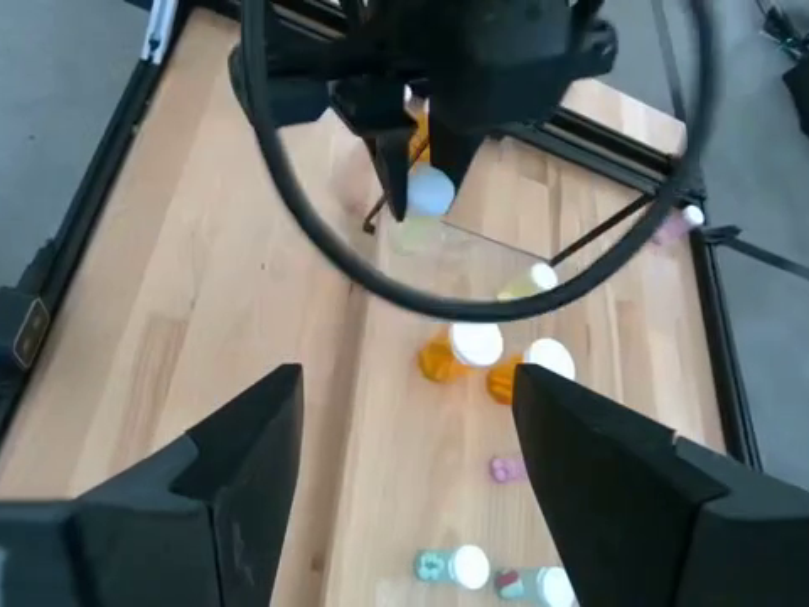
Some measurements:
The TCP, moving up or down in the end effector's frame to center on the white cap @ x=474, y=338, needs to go 120 millimeters down.
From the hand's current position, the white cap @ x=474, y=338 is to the right.
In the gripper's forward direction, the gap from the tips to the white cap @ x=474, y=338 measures 292 millimeters.
